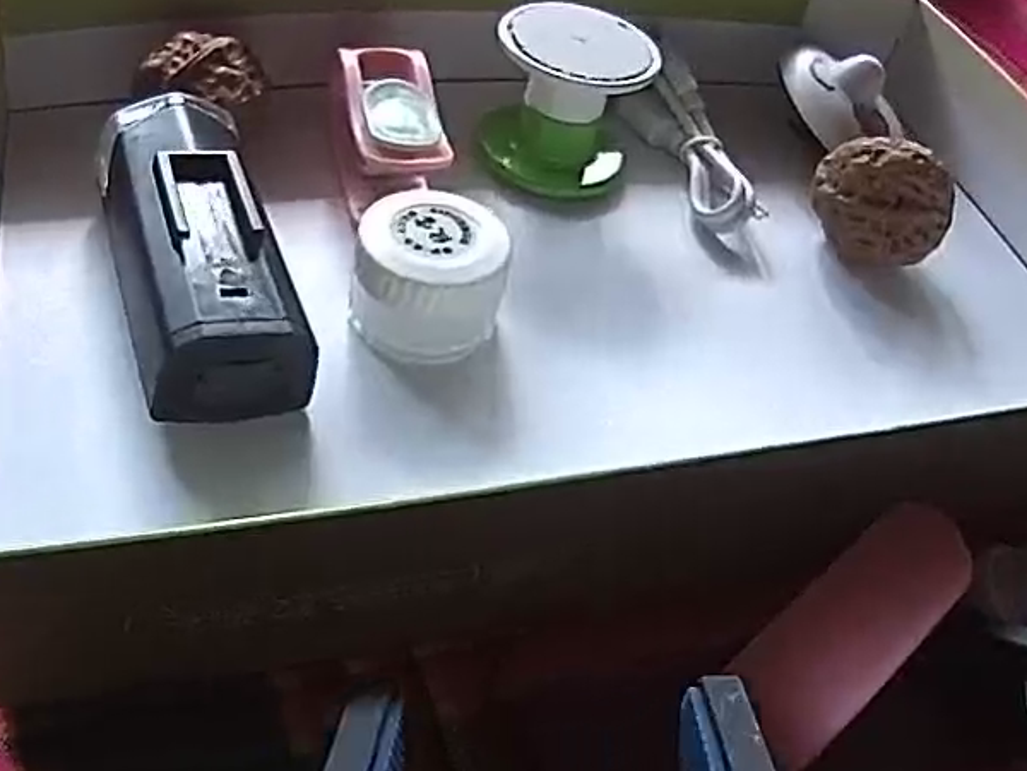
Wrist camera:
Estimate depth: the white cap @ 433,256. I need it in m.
0.174m
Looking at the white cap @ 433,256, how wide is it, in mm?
25mm
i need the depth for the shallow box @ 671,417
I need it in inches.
7.4in
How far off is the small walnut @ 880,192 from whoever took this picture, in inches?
8.5in
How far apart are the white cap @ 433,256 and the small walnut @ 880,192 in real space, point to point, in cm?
10.3cm
